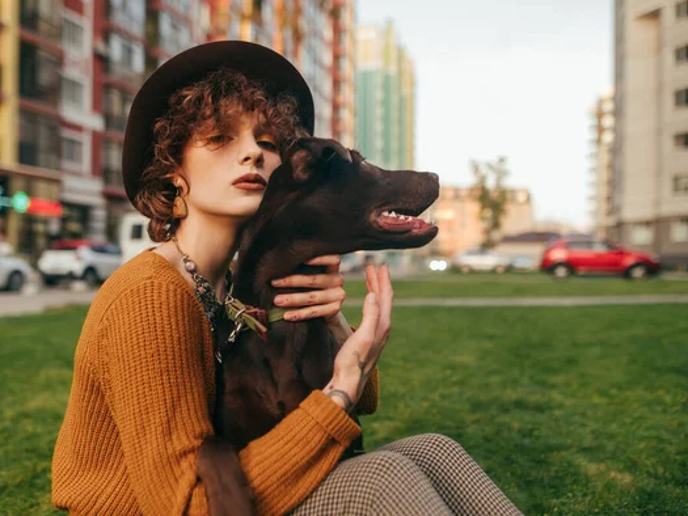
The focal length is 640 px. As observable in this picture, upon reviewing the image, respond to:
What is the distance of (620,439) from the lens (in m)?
3.75

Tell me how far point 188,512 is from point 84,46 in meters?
30.0

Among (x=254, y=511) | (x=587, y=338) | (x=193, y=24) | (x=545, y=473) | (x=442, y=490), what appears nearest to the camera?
(x=254, y=511)

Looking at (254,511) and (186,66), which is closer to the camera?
(254,511)

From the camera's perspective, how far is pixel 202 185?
1.59m

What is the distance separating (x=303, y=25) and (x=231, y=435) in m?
55.3

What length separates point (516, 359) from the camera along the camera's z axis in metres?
6.38

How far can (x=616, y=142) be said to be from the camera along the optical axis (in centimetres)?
4687

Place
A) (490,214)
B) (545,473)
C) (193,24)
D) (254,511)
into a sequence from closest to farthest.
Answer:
(254,511) → (545,473) → (193,24) → (490,214)

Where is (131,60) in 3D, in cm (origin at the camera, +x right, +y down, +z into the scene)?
(-1029, -955, 3106)

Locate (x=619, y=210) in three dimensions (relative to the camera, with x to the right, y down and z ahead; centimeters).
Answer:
(1900, -330, 4458)

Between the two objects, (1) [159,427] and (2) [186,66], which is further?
(2) [186,66]

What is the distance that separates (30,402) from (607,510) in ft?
13.1

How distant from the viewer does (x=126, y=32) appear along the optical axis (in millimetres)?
30078

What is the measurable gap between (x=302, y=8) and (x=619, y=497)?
55.3 m

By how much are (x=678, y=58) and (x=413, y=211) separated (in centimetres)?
4374

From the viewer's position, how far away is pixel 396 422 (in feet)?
13.4

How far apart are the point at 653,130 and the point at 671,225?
6451 millimetres

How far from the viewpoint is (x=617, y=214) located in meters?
45.0

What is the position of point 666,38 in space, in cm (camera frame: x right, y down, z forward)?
(1956, -1332, 3921)

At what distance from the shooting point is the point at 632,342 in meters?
7.32

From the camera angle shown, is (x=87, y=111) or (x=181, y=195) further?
(x=87, y=111)

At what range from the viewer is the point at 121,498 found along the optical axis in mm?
1431
